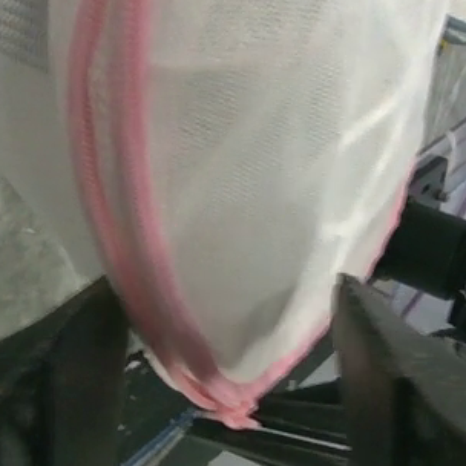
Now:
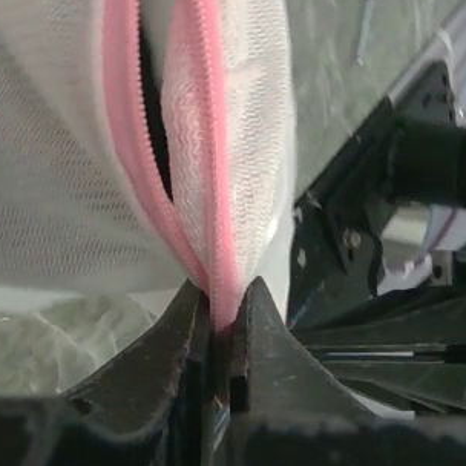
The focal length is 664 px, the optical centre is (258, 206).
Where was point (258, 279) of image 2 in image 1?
moved
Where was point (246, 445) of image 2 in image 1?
on the gripper
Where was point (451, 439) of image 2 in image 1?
on the gripper
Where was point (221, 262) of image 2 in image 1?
moved
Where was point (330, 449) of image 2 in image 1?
on the gripper
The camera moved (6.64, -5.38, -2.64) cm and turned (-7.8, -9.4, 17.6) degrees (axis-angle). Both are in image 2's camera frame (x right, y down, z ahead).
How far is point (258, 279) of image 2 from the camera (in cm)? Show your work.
Match in image 1: it moved, so can't triangulate
Depth by eye ≈ 13.1 cm
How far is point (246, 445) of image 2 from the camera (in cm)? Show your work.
Match in image 1: it moves with the camera, so can't triangulate
Depth by eye ≈ 3.3 cm
